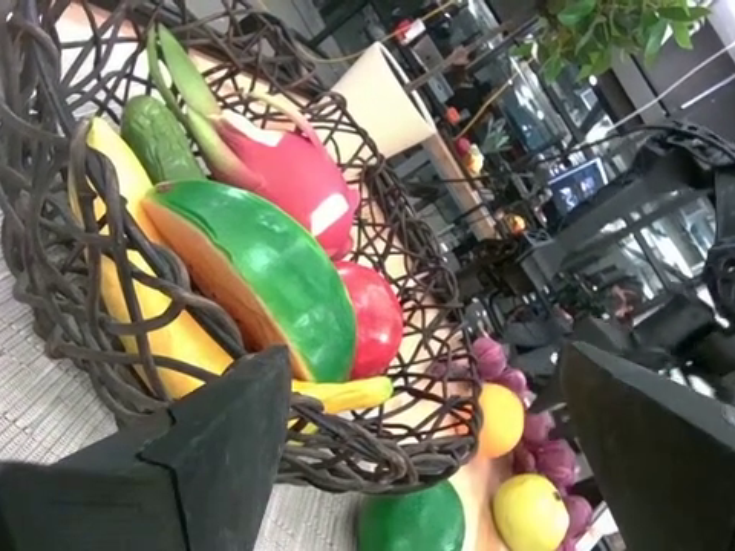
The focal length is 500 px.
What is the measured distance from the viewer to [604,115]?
4190 millimetres

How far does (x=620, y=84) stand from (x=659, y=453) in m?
4.847

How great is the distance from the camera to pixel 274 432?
0.093 metres

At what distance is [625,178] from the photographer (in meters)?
0.678

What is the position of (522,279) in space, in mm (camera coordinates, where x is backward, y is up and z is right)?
(-703, -6, 222)

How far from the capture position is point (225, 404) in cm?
7.6

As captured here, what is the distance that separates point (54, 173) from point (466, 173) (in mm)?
1948

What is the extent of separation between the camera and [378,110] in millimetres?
575

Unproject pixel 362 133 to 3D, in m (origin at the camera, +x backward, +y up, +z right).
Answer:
(-0.393, 0.112, -0.004)

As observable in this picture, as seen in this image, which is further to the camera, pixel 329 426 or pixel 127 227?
pixel 329 426

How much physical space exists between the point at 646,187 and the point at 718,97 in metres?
4.148

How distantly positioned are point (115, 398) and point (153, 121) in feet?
0.451

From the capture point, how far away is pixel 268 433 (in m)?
0.089

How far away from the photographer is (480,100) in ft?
11.068

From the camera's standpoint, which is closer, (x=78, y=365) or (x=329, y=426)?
(x=329, y=426)

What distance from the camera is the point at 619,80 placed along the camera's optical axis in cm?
412.4

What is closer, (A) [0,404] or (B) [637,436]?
(B) [637,436]

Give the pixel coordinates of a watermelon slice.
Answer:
[262, 276]
